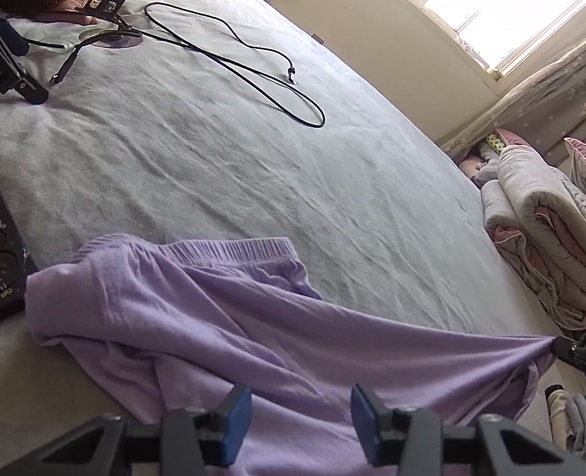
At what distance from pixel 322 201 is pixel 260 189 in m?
0.100

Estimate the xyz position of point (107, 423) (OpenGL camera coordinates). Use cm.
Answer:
(-4.6, -4.4, -8.0)

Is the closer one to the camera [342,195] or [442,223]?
[342,195]

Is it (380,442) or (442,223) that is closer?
(380,442)

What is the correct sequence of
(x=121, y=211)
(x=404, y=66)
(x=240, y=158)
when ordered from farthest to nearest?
(x=404, y=66)
(x=240, y=158)
(x=121, y=211)

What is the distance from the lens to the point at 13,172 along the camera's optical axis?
20.6 centimetres

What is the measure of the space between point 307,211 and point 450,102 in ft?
7.277

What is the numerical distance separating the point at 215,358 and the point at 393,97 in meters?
2.431

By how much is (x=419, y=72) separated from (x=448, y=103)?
268mm

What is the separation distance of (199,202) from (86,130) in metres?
0.115

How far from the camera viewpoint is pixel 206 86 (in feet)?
1.535

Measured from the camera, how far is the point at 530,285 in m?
0.974

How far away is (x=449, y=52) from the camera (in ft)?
6.845

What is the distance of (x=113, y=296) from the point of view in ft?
0.538

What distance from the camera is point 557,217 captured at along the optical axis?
898 millimetres

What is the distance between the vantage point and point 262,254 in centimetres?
29.5

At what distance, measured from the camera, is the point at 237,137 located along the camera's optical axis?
42.4 cm

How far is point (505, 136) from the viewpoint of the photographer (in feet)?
6.355

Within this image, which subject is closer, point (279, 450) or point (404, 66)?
point (279, 450)

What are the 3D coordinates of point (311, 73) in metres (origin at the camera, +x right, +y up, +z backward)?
(0.042, 0.402, -0.887)

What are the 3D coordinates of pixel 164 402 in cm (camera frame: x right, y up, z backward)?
(-6.4, -7.9, -17.2)

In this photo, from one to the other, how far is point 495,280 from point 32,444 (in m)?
0.840

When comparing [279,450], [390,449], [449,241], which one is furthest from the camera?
[449,241]
